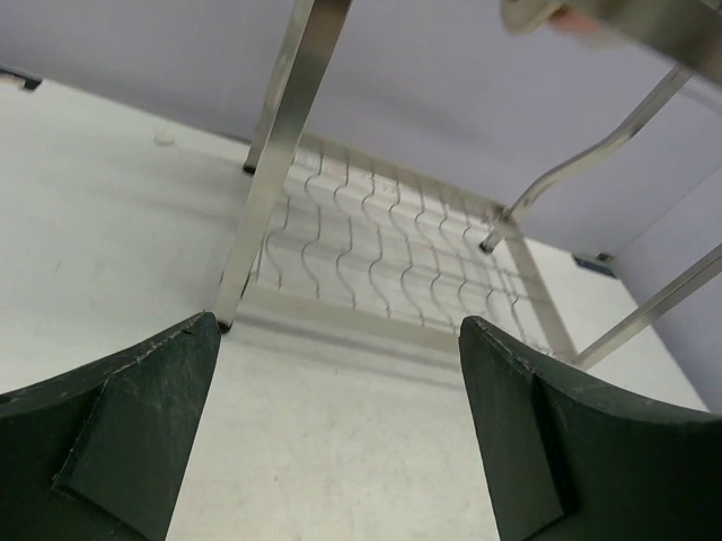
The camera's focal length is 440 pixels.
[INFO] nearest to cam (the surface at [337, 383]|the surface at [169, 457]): surface at [169, 457]
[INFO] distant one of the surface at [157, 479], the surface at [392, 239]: surface at [392, 239]
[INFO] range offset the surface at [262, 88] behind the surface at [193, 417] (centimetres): 46.9
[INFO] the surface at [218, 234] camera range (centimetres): 49.1
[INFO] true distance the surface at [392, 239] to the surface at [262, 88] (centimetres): 27.1
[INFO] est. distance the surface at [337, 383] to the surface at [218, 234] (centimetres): 21.1
